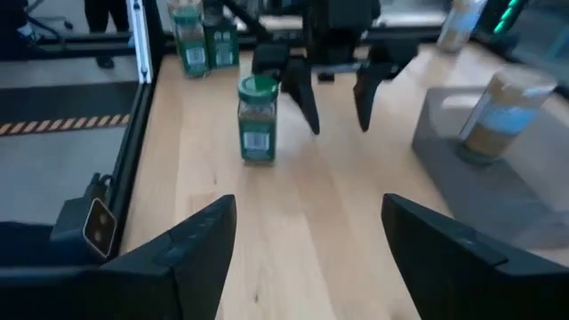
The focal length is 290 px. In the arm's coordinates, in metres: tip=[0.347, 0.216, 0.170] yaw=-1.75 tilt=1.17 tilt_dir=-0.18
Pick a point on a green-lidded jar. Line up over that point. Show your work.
Green-lidded jar: pixel (258, 87)
Spot straight below the gripper: below the image
Gap right in the image ≈ -0.037 m
Gap up in the image ≈ 0.207 m
Image right, in the arm's axes = (cos(yaw), sin(yaw)) = (cos(-1.75), sin(-1.75)) = (-0.178, -0.984)
Image up, in the arm's axes = (-sin(yaw), cos(yaw)) = (0.984, -0.178)
Move = gap right × image right + gap up × image up = -0.037 × (-0.178, -0.984) + 0.207 × (0.984, -0.178) = (0.210, 0.000) m
New position = tip + move = (0.347, 0.216) + (0.210, 0.000) = (0.557, 0.216) m
Distance to move = √(0.210² + 0.000²) = 0.210 m
Lined up already (within 0.02 m)? 0.210 ≥ 0.02, so no
